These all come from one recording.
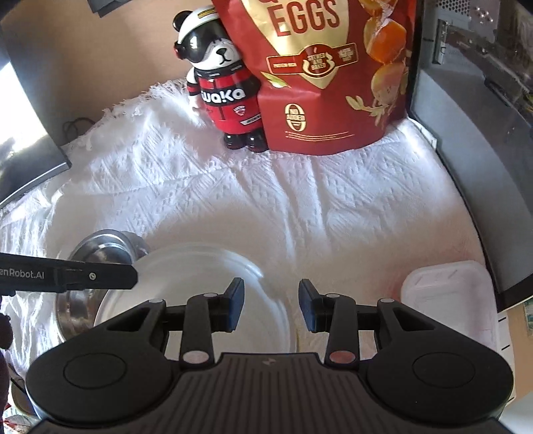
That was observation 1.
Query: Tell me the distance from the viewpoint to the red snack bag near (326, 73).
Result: Looks like 241 mm.
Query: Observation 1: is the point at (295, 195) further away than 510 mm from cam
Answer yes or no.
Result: No
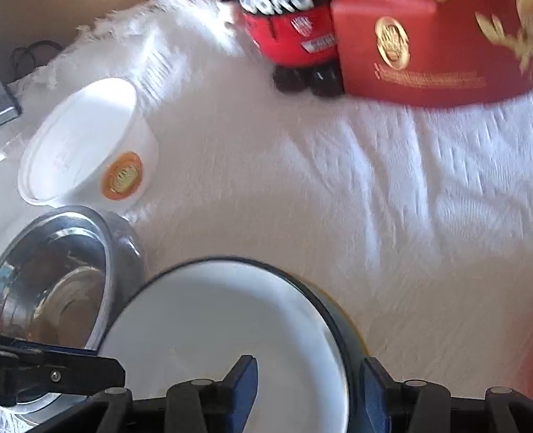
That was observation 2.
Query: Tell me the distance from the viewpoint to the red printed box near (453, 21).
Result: Depth: 244 mm.
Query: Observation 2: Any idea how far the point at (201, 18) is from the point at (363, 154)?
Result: approx 252 mm
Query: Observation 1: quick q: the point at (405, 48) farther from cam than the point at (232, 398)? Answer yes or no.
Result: Yes
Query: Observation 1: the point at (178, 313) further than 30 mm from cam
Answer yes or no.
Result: Yes
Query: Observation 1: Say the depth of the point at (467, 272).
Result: It's roughly 203 mm from the lens.
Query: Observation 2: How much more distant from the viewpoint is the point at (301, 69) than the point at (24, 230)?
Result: Just about 53 mm.
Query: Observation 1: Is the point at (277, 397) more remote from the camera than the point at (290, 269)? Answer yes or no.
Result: No
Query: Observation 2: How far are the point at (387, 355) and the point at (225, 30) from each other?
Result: Roughly 330 mm in a straight line.
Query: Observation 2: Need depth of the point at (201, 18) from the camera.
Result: Roughly 404 mm from the viewpoint.
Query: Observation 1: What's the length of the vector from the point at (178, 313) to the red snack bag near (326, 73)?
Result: Roughly 277 mm.
